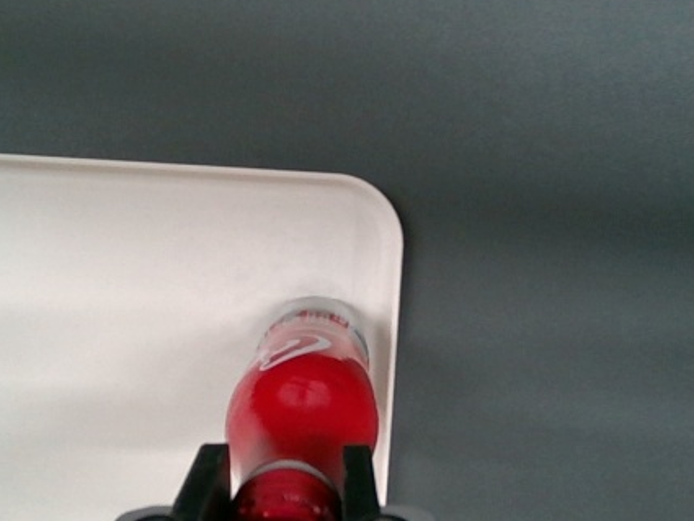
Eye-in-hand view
What's the distance from my viewpoint to the small slim red coke bottle at column 298, row 427 in centimetres? Return JSON.

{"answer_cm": 18.0}

Can you tell how far the point at column 183, row 128 is from the camera in centimetres? Return JSON.

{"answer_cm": 31.7}

How far back from the lens is the point at column 585, row 410 in centimetres? Return JSON.

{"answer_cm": 33.6}

Find the distance between the point at column 302, row 414 and the camera. I need it in centimetres. Return JSON.

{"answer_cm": 18.4}

What's the camera depth reading for the point at column 182, row 51 in centimetres? Return JSON.

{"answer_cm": 31.6}

Please tell me the depth of the point at column 329, row 79 as seen from the camera. I need it in centimetres. Return JSON.

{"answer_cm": 32.2}

